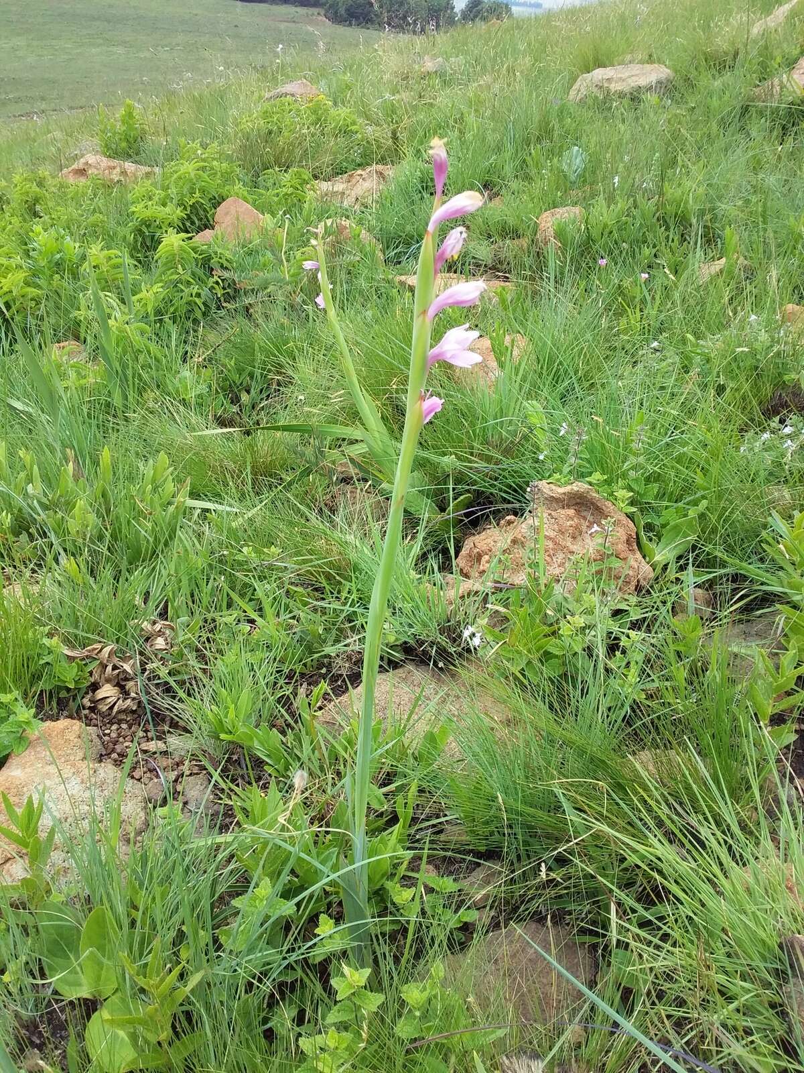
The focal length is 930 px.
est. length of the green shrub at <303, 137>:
0.50 meters.
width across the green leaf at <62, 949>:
0.04 meters.
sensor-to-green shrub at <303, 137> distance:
3.41 meters.
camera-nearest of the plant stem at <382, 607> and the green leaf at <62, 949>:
The plant stem.
